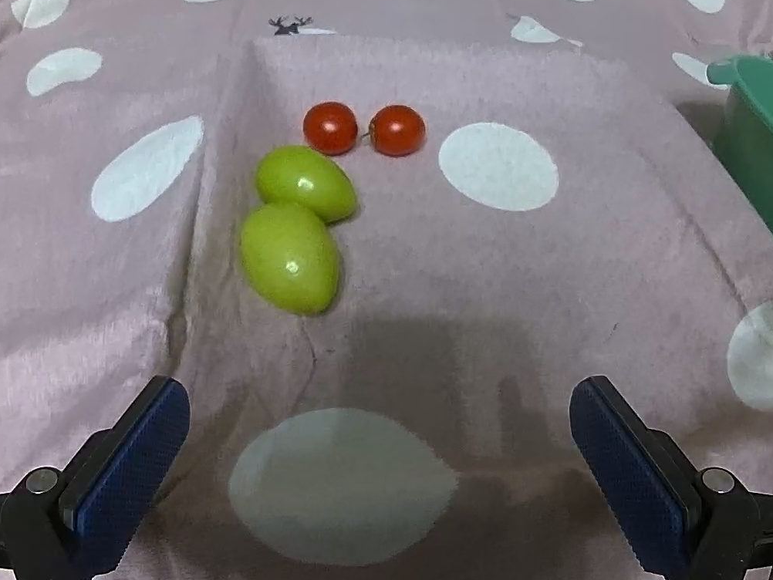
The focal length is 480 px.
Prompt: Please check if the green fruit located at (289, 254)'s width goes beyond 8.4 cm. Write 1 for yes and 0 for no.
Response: 0

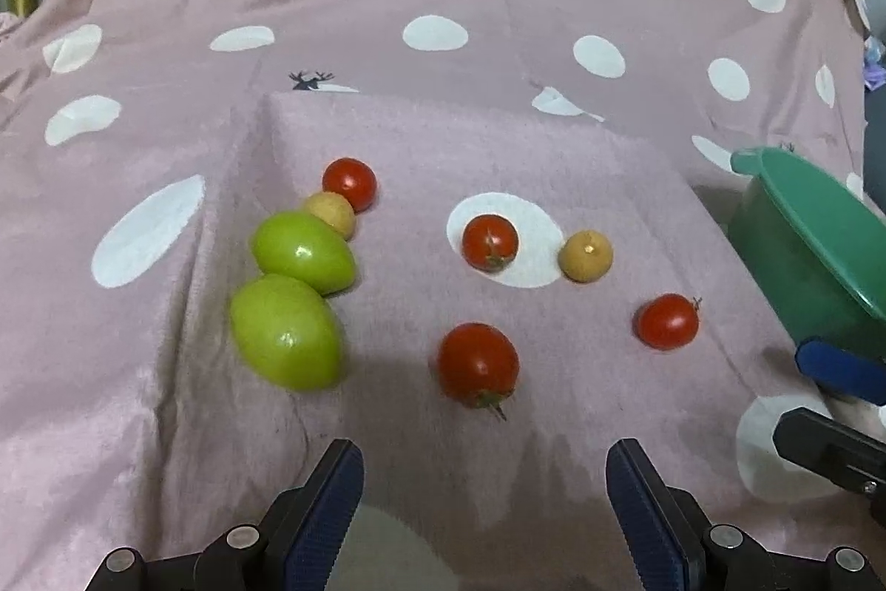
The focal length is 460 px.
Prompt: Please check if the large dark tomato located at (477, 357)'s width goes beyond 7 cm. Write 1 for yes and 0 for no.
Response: 0

